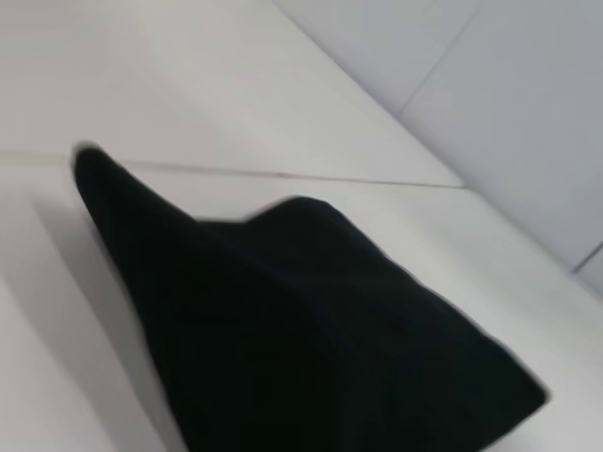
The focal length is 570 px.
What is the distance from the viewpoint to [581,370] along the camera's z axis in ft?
1.845

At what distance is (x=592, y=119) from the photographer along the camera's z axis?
2.529 ft

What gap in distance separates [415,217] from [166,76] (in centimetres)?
30.8

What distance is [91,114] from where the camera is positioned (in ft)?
1.415

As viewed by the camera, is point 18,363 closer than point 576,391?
Yes

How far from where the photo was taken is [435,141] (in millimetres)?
920

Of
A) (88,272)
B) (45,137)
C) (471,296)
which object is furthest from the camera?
(471,296)

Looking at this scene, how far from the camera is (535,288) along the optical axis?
2.231 ft

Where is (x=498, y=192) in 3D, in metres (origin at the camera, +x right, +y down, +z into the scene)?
(0.305, -0.056, 0.865)

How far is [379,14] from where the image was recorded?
95.8 cm

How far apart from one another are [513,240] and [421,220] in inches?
7.98

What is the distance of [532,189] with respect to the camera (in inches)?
32.75

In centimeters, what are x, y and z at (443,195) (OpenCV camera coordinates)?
(20.1, -4.7, 78.1)

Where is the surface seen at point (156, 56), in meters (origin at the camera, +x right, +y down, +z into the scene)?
(-0.139, -0.176, 0.585)

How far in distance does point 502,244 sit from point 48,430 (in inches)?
25.23

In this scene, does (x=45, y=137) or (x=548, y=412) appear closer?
(x=45, y=137)

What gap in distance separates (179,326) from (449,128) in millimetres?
715

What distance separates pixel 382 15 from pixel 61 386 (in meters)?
0.859

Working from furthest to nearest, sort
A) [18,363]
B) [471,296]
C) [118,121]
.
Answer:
[471,296]
[118,121]
[18,363]

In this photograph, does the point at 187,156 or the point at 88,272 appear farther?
the point at 187,156

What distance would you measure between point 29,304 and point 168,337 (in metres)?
0.066

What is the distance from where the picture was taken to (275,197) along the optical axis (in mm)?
497

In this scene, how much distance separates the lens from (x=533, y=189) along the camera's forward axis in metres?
0.831
